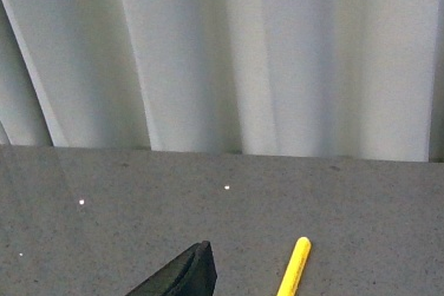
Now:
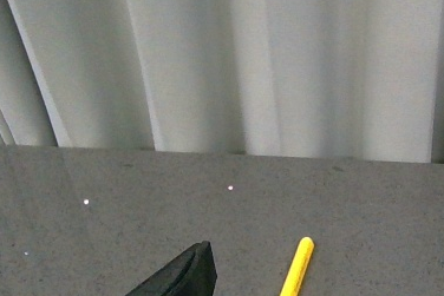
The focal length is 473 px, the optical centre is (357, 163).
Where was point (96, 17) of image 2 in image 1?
[91, 16]
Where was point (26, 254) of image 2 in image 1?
[21, 255]
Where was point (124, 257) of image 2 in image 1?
[120, 258]
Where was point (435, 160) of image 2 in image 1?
[432, 159]
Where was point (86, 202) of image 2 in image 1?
[82, 202]
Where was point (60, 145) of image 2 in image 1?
[56, 145]
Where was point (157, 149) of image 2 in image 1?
[153, 148]
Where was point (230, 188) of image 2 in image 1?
[227, 187]
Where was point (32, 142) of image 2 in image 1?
[27, 142]
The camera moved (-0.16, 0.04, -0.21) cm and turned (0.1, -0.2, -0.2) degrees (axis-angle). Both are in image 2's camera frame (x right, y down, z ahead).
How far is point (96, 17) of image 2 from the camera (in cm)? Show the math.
In image 1: (91, 16)
Lens distortion: small
Without the rotation = (91, 16) rotated by (-0.1, 0.2, 0.2) degrees = (94, 16)
Parallax in x = 94 - 96 = -2 px, too small to triangulate
Estimated depth: about 59.7 cm
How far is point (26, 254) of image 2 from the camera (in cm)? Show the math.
In image 1: (21, 255)
Lens distortion: small
Without the rotation = (21, 255) rotated by (-0.1, 0.2, 0.2) degrees = (23, 254)
Parallax in x = 23 - 26 = -3 px, too small to triangulate
Estimated depth: about 48.1 cm
